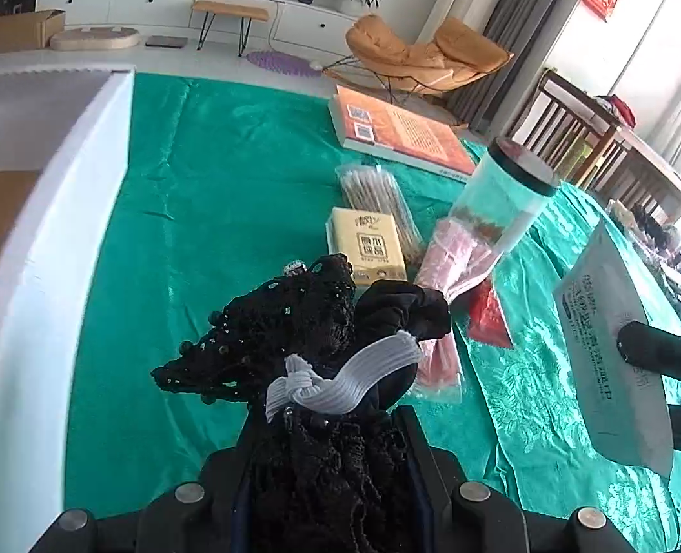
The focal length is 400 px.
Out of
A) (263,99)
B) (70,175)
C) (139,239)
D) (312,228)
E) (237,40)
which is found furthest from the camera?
(237,40)

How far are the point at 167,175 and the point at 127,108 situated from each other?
0.08 m

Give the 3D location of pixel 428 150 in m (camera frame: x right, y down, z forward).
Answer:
(0.122, -0.176, 0.522)

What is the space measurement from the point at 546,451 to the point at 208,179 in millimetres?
377

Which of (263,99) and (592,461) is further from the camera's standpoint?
(263,99)

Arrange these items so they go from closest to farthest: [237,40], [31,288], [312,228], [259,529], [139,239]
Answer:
[259,529] → [31,288] → [139,239] → [312,228] → [237,40]

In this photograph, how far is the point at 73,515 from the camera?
56 mm

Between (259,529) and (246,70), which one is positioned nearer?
(259,529)

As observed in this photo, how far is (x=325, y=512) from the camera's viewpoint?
0.07 metres

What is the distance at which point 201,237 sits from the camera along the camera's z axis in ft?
0.97

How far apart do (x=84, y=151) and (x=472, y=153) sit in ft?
2.01

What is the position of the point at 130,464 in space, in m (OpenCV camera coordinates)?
(-0.108, 0.094, 0.167)

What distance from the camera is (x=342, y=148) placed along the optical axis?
1.578ft

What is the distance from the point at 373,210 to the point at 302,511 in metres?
0.32

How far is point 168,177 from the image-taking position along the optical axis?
0.33 m

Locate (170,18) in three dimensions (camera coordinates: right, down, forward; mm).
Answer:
(-1088, -1739, 2047)

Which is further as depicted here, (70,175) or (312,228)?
(312,228)

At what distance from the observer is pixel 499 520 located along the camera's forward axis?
0.201 ft

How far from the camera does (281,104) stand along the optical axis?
0.52 meters

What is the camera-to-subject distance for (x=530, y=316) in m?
0.38

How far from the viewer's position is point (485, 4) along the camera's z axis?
2184 millimetres

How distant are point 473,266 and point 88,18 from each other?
2921mm

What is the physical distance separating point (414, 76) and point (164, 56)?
56.05 inches
